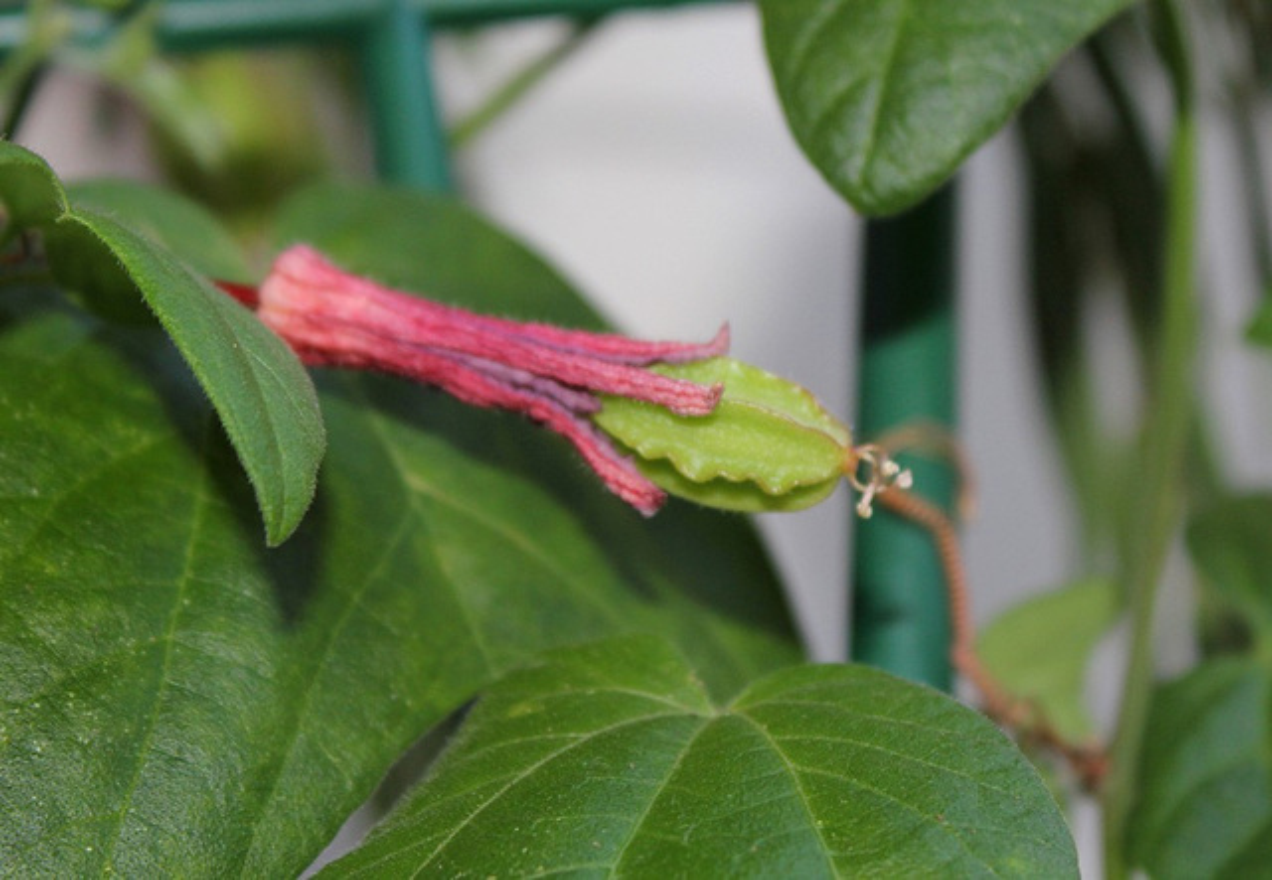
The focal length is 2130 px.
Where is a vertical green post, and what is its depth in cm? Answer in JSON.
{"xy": [889, 404], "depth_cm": 24.0}
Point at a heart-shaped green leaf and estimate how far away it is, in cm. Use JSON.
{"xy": [537, 455], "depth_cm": 22.1}
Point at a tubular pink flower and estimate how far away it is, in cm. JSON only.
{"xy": [481, 356], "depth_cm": 18.4}
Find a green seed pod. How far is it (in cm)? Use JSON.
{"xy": [736, 441], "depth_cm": 17.8}
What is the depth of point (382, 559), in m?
0.192
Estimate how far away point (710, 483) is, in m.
0.181
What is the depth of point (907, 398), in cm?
24.0
